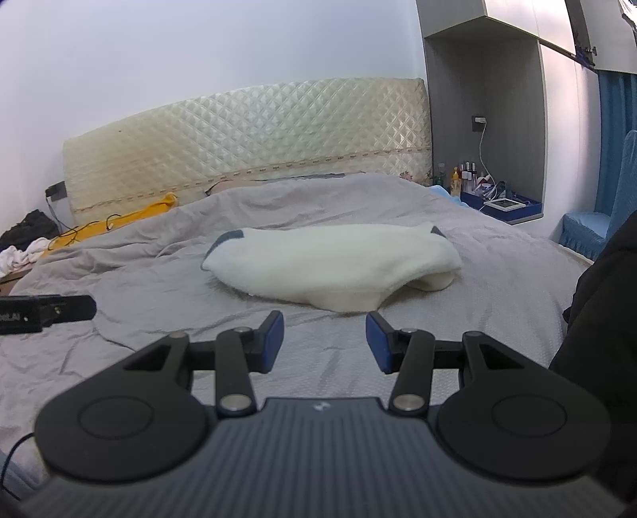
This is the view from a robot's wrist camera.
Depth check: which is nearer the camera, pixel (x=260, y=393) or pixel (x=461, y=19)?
Pixel (x=260, y=393).

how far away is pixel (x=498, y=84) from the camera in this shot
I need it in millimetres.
Approximately 1177 mm.

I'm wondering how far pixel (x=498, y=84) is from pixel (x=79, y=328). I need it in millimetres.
Approximately 1924 mm.

